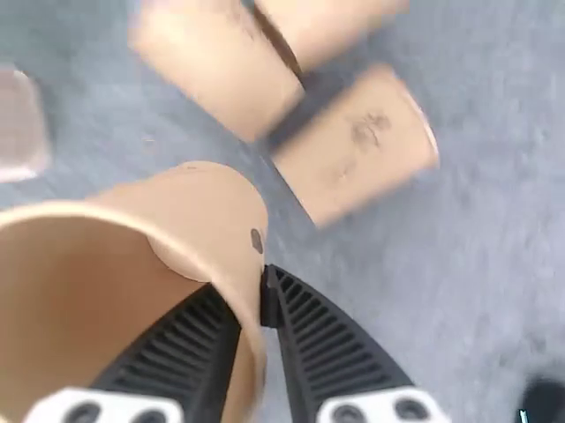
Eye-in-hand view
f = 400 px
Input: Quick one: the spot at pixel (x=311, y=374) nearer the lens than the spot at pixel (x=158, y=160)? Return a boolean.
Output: true
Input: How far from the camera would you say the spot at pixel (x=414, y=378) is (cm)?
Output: around 30.9 cm
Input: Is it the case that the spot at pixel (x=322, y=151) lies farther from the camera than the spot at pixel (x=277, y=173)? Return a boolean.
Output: false
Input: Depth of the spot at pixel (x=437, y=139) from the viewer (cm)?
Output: around 30.8 cm
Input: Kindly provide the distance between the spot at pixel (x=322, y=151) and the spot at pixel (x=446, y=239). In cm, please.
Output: around 13.3 cm
